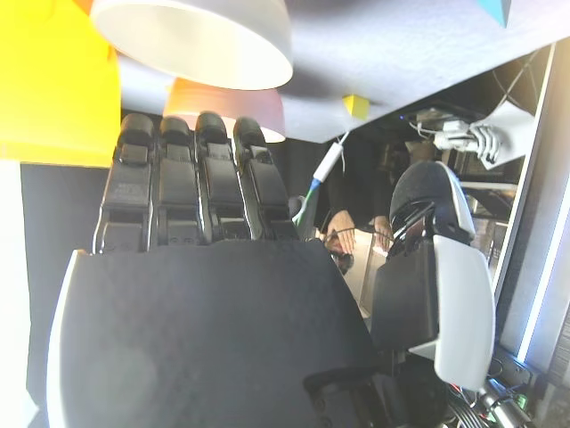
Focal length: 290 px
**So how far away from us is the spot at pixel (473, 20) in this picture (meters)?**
0.201

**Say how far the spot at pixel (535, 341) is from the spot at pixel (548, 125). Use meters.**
0.326

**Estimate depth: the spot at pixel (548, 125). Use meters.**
0.417

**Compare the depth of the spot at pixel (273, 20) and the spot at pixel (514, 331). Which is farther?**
spot at pixel (514, 331)

